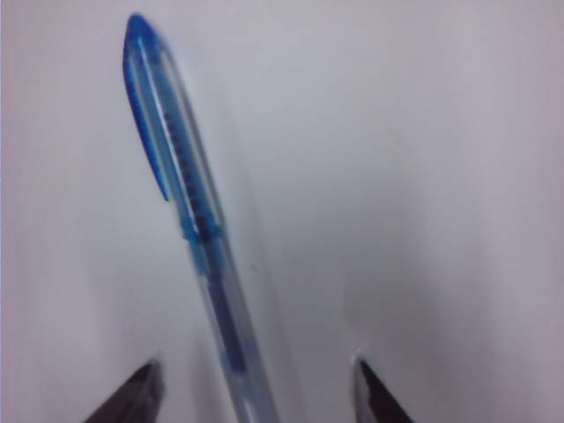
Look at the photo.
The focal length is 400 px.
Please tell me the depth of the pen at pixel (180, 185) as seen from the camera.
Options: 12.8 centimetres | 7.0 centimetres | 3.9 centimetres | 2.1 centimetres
12.8 centimetres
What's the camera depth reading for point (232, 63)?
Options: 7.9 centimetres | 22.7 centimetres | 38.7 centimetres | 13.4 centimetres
13.4 centimetres
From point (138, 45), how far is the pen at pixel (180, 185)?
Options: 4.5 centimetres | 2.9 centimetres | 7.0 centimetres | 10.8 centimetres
4.5 centimetres
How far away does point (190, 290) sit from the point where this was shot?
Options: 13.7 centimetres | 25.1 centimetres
13.7 centimetres
